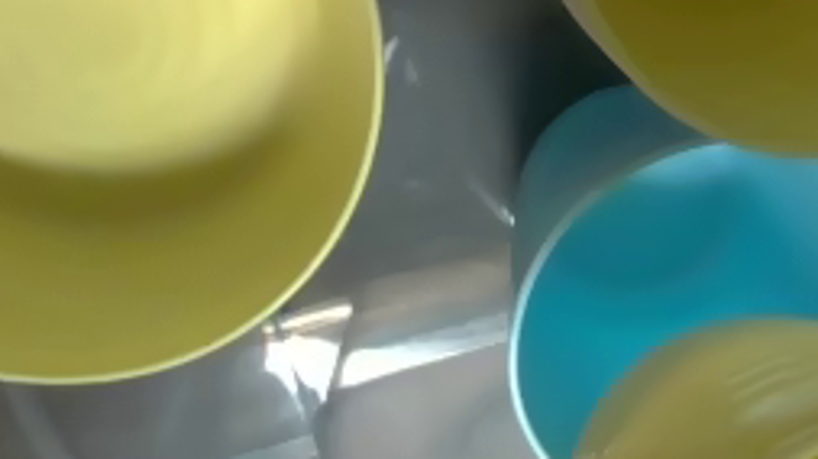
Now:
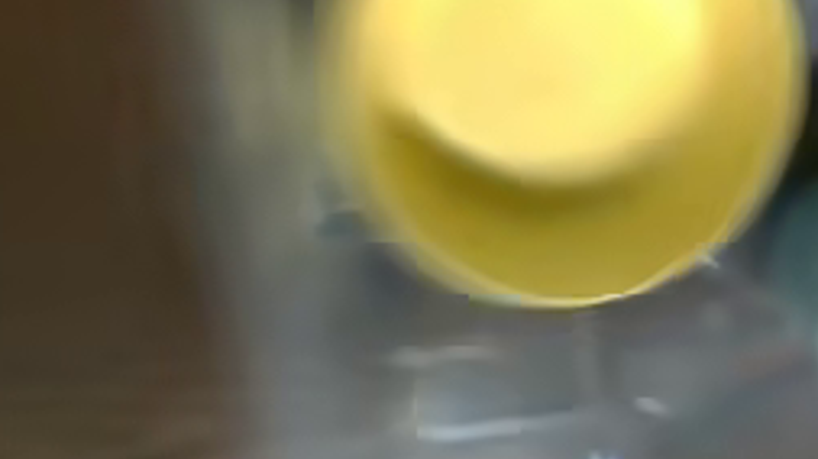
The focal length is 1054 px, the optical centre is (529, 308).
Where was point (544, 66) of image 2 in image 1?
[90, 10]
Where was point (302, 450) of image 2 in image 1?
out of view
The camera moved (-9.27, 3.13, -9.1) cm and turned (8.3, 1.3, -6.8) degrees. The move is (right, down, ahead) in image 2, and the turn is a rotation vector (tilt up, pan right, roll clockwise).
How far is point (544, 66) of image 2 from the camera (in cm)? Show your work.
In image 1: (90, 10)
Lens distortion: small
Without the rotation = (90, 10) rotated by (-8.3, -1.3, 6.8) degrees = (105, 118)
Disparity in x = 105 - 544 = -439 px
Pixels from centre = 105 - 529 = -424 px
Depth = (focal length · move right - pixels from centre · move ahead) / disparity = (1054 · (-9.27) - (-424) · (-9.1)) / (-439) = (-9770.58 - 3858.4) / (-439) = -13628.98 / (-439) = 31.0 cm
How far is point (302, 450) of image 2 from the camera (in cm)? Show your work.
In image 1: out of view, so can't triangulate
Estimated depth ≈ 36.1 cm
